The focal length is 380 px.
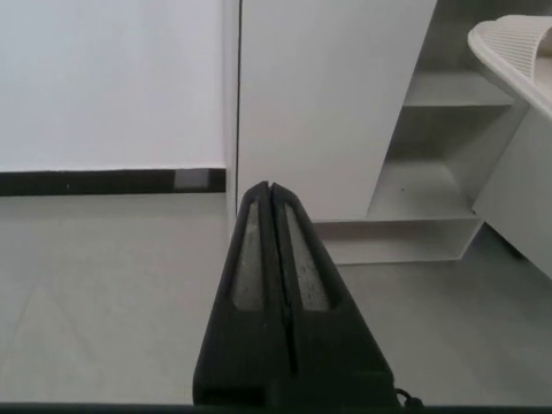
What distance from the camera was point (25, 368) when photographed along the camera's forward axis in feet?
1.518

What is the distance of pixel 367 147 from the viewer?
486 mm

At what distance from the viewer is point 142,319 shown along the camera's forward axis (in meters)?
0.534

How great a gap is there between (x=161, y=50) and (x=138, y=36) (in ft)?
0.124

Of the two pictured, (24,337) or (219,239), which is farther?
(219,239)

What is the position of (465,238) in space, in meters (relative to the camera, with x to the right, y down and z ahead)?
(0.313, 0.053, 0.660)

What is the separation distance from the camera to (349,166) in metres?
0.501

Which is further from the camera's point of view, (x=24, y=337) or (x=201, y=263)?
(x=201, y=263)

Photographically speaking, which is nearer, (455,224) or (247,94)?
(247,94)

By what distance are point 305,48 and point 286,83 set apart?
3.9 cm

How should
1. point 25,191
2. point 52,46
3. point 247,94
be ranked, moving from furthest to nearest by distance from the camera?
point 25,191, point 52,46, point 247,94

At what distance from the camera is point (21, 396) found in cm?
44.1

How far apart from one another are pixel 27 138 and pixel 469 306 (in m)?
0.790

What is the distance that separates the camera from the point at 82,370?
1.542ft

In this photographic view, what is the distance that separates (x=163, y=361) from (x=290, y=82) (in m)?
0.394

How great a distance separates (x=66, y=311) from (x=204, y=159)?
1.124ft

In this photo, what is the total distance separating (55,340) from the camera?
0.493 m

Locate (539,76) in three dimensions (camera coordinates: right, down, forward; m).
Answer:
(0.178, -0.089, 0.273)

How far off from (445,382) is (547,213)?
0.261m

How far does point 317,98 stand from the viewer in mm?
430

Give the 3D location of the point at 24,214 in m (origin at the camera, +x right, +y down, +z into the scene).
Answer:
(-0.461, 0.013, 0.640)

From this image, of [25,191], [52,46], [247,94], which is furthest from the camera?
[25,191]

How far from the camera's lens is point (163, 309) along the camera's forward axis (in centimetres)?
54.9
